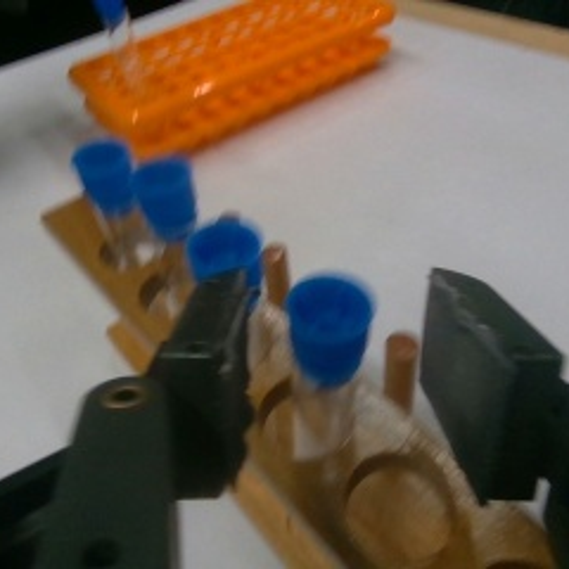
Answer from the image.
Question: If you scanned the image starting at its right edge, which would you reach last, the test tube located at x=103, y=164 or the blue cap located at x=330, y=304?
Answer: the test tube

Question: Using a camera frame where z increases straight out from the lens, is the z value of the test tube smaller than that of the blue cap located at x=330, y=304?
Answer: no

Question: If you stuck a marker halfway between the test tube and the blue cap located at x=330, y=304, which side of the marker would the test tube be on, right or left?
Answer: left

